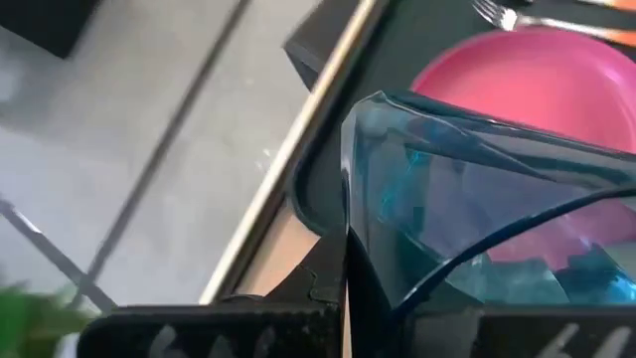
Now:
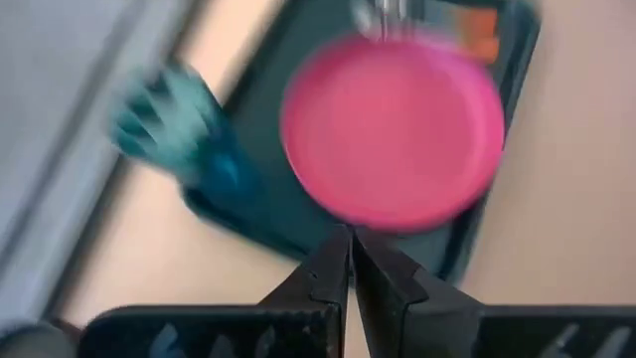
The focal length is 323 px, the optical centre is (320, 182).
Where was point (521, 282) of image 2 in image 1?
out of view
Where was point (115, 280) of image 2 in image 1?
[299, 244]
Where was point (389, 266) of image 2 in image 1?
on the gripper
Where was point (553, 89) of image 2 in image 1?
out of view
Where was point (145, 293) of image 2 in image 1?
hidden
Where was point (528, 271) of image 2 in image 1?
out of view
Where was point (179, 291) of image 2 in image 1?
hidden
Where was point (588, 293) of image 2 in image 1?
out of view
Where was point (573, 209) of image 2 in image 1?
out of view
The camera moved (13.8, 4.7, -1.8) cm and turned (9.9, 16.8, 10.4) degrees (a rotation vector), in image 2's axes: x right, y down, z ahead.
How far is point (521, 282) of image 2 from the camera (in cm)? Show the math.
Same point in image 1: out of view, so can't triangulate
Depth ~ 37.1 cm
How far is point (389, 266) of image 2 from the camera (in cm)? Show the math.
Same point in image 1: it moves with the camera, so can't triangulate
Depth ~ 7.3 cm
